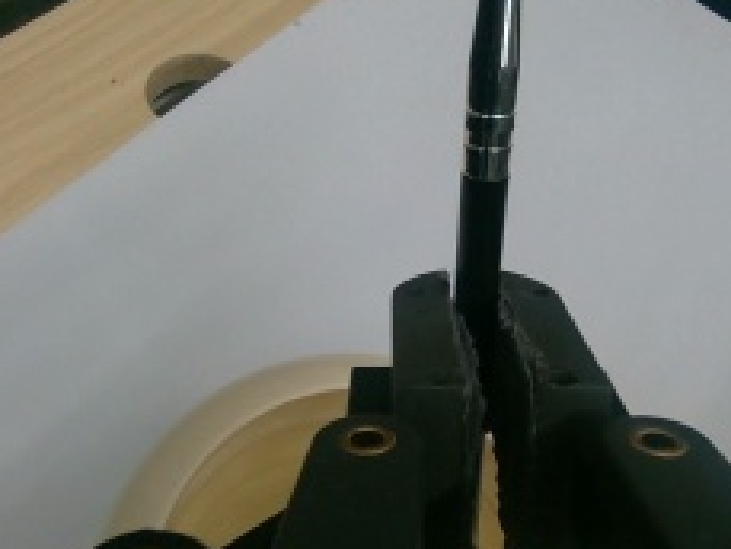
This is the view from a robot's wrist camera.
the pen @ (493, 110) z distance from camera (cm): 9
front-most of pixel (579, 170), pixel (75, 218): pixel (75, 218)
pixel (327, 186) depth (cm): 30
depth of pixel (126, 177) (cm): 28
distance camera to pixel (7, 71) (cm): 33
pixel (253, 442) depth (from camera) (cm): 16
depth at pixel (23, 365) (cm): 24
